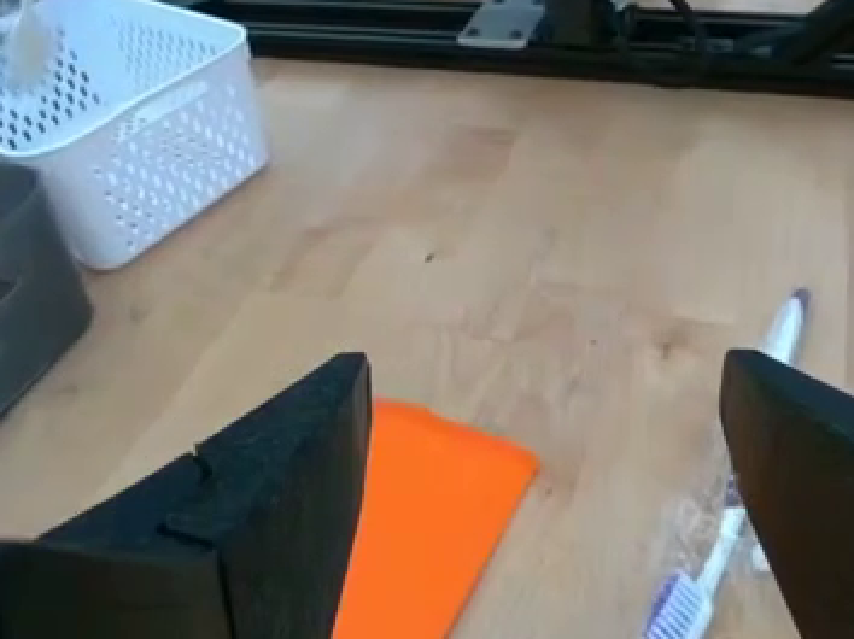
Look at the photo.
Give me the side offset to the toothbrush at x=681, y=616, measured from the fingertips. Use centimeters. 5.8 centimetres right
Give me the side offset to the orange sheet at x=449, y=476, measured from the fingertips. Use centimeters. 1.8 centimetres left
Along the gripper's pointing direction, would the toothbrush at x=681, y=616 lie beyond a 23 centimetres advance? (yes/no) no
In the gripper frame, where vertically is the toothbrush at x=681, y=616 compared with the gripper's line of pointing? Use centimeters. 14.4 centimetres down
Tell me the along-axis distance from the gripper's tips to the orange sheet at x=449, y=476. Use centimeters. 15.7 centimetres
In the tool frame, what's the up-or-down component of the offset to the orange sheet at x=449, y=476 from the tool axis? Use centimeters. 13.3 centimetres down
